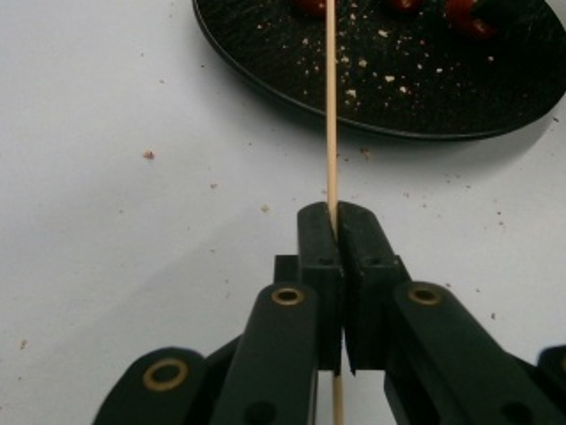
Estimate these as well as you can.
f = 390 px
The surface at (248, 131) and the surface at (271, 197) are 4cm apart.
Measured from the camera, the surface at (271, 197) is 16cm away.
Along the optical axis, the surface at (450, 91) is offset behind the surface at (85, 188) by 3cm.
Of the surface at (457, 82) and the surface at (345, 250), the more remote from the camera is the surface at (457, 82).
Of the surface at (248, 131) and the surface at (345, 209), the lower depth value goes to the surface at (345, 209).
